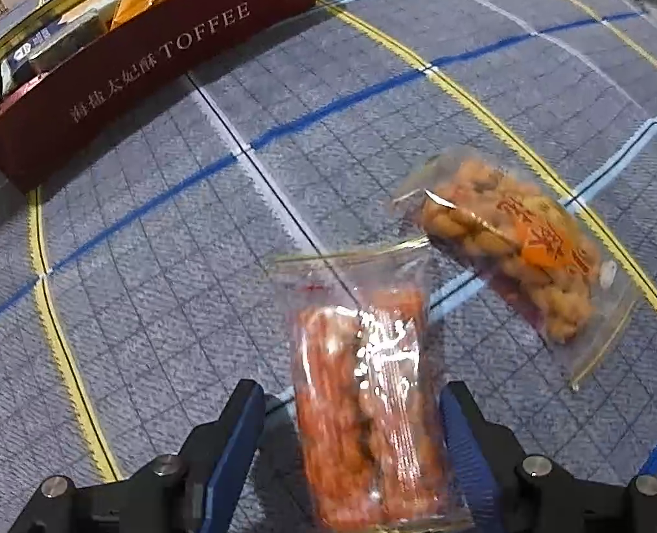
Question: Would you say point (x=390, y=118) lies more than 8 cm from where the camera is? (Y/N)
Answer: Y

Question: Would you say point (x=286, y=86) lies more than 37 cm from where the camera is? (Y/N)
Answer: N

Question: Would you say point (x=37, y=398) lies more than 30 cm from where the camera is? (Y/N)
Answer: N

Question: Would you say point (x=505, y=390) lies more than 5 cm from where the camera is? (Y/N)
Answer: Y

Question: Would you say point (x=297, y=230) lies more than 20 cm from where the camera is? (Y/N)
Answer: N

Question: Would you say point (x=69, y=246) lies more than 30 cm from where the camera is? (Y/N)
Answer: N

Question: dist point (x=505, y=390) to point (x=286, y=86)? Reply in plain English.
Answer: My estimate is 17.7 cm.

